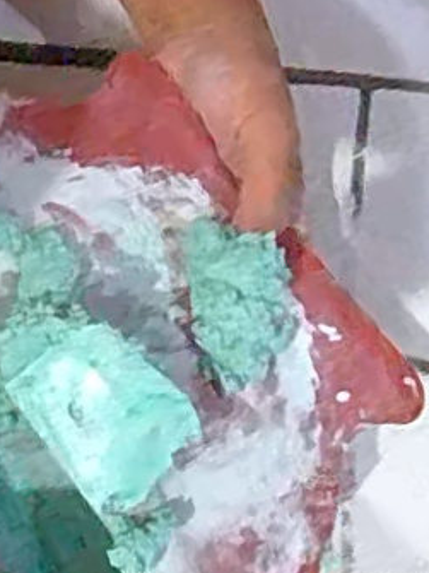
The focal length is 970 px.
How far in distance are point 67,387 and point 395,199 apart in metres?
0.243

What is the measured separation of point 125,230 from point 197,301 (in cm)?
3.7

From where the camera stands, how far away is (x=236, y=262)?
0.344 metres

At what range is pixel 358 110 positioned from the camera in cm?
48.2

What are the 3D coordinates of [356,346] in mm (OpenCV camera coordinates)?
(54, 23, 379)

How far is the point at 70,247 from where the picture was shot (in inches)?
13.24

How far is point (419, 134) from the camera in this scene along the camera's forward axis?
0.495 m

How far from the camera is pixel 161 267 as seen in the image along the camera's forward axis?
35.5 cm

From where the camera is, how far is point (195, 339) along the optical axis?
0.348 metres

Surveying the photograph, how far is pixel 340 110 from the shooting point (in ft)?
1.579

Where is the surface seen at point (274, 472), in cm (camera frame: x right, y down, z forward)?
(2.1, 6.5, 33.8)

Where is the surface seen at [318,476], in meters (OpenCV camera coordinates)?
(0.037, 0.067, 0.346)

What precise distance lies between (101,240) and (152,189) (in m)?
0.036

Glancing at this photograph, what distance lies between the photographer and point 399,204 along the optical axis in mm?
490

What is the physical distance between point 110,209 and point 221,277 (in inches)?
1.91

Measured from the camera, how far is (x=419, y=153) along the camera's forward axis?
494mm

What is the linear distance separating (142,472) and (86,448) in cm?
1.9
